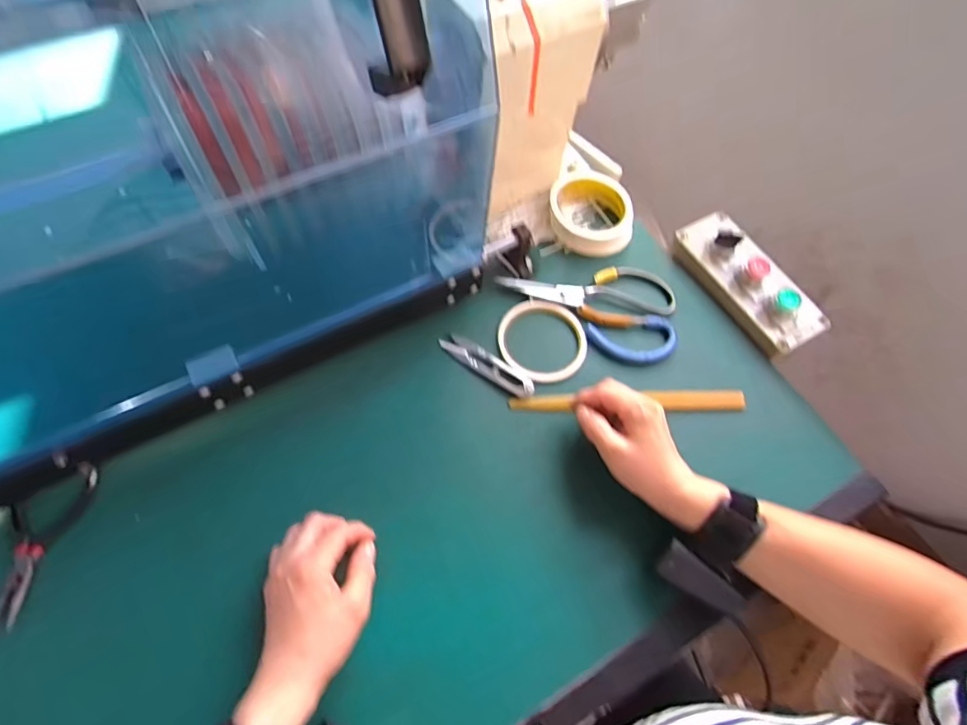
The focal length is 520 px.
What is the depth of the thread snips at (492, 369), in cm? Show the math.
Edge pixels: (441, 337), (529, 396)
True size ~ 10.4 cm
Apparent size = sqrt((529 - 441)**2 + (396 - 337)**2) = 106 px
Depth = focal length * true size / apparent size = 520 * 10.4 / 106 = 51.0 cm
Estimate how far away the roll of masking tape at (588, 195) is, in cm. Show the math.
Edge pixels: (591, 171), (591, 257)
True size ~ 10.0 cm
Apparent size = 257 - 171 = 86 px
Depth = focal length * true size / apparent size = 520 * 10.0 / 86 = 60.5 cm
